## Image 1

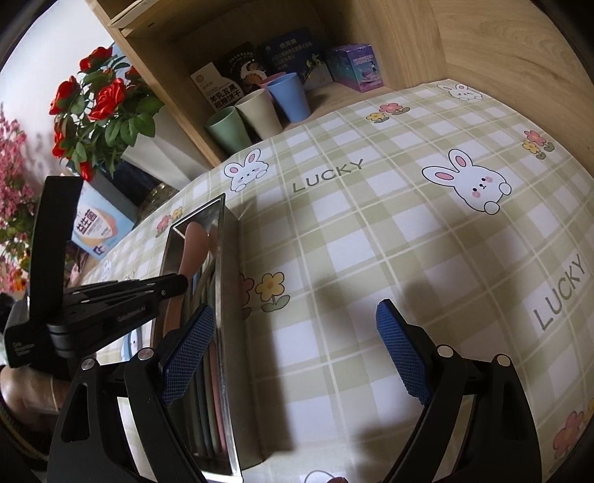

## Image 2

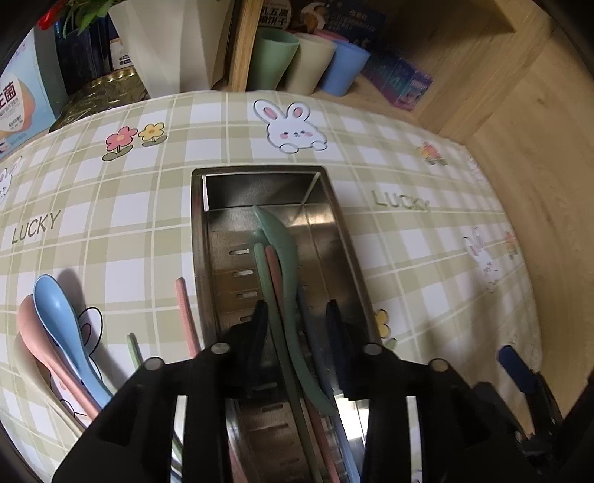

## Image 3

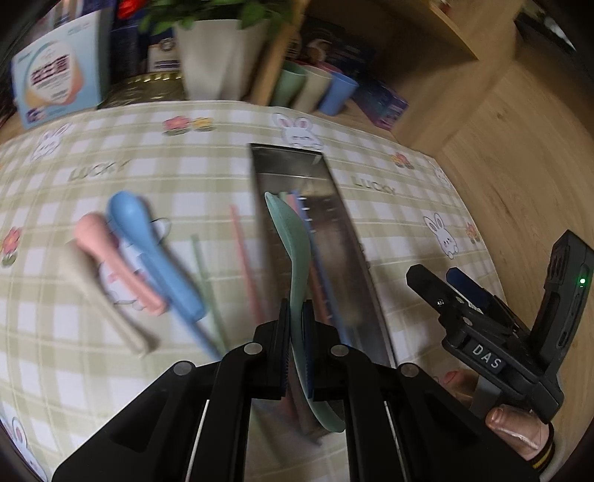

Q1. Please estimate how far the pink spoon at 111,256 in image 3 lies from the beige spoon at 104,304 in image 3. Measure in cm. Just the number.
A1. 4.4

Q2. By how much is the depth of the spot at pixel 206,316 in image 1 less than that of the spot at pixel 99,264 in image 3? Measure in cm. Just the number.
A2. 5.2

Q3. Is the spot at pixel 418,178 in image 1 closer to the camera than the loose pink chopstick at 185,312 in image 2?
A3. No

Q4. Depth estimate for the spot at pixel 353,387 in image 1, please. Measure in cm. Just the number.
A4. 13.0

